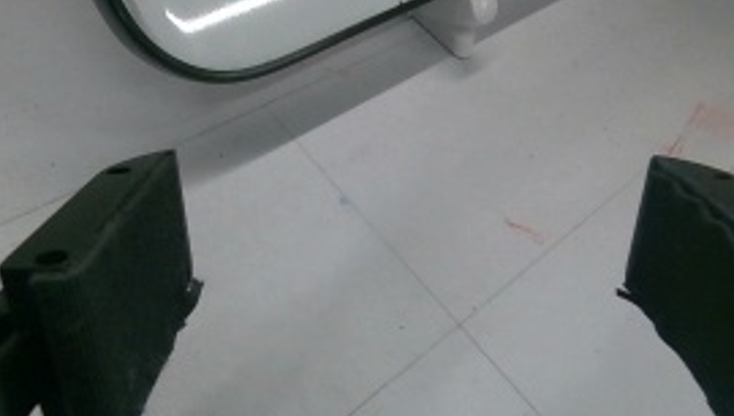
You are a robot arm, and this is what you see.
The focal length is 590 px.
Tell me how far into the scene pixel <262, 286> sits, measured from the camera. Use a full sentence.

The depth of pixel <262, 286> is 15.8 cm.

Which object has the greater depth, pixel <637, 129> or pixel <265, 357>? Use a full sentence.

Of pixel <637, 129> and pixel <265, 357>, the one sitting further away is pixel <637, 129>.

Checking: how far is pixel <700, 61> from my camera right now? Use a full sentence.

Pixel <700, 61> has a depth from the camera of 25.9 cm.

